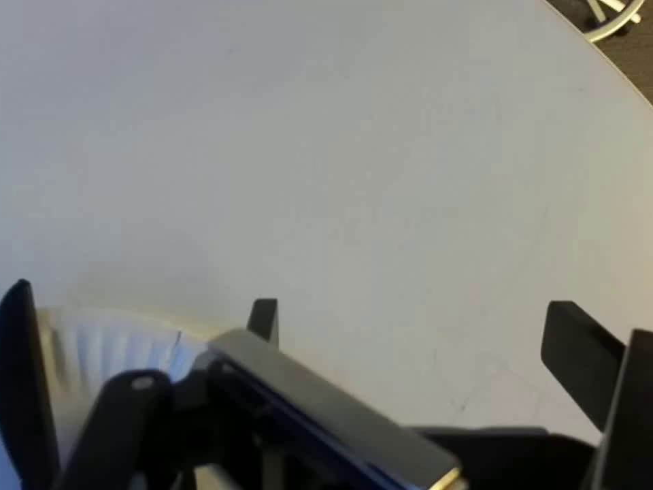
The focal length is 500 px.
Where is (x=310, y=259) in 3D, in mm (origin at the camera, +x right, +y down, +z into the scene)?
(-7, 6, 209)

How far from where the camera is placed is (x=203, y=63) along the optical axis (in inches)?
7.94

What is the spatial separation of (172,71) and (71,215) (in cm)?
7.0

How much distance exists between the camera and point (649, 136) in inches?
9.09

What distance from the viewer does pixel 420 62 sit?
0.704ft

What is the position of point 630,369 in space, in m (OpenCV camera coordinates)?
(0.065, 0.027, 0.107)

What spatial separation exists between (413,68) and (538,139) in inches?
2.54

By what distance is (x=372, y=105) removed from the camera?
212mm

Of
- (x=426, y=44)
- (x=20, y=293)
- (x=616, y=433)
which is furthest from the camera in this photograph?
(x=426, y=44)

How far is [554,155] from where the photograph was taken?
0.224 metres

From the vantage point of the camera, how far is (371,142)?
8.36 inches

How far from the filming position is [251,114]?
0.205 metres

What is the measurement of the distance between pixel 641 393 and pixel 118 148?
0.187m

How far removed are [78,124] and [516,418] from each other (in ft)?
0.728

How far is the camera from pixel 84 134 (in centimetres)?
19.5

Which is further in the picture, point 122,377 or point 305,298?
point 305,298

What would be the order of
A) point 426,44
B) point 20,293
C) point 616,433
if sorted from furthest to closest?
point 426,44 > point 20,293 > point 616,433

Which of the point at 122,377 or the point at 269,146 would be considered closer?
the point at 122,377

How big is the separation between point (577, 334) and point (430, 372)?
8.3cm

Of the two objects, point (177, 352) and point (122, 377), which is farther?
point (177, 352)

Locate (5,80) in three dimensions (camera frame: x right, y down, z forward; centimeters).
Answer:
(-12.4, -6.3, 19.1)

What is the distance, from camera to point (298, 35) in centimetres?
20.7
